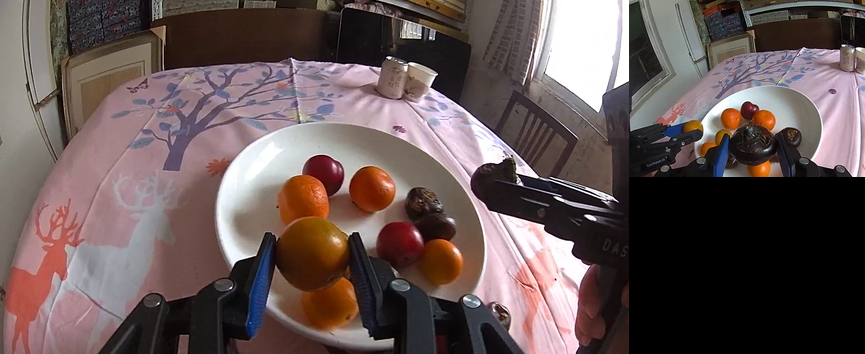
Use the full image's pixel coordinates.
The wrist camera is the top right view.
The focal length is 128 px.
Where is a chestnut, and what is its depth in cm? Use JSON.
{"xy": [753, 148], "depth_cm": 10.2}
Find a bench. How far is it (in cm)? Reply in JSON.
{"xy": [855, 119], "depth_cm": 21.1}
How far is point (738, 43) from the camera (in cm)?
126.3
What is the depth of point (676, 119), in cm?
38.6
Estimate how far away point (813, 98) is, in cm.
30.3
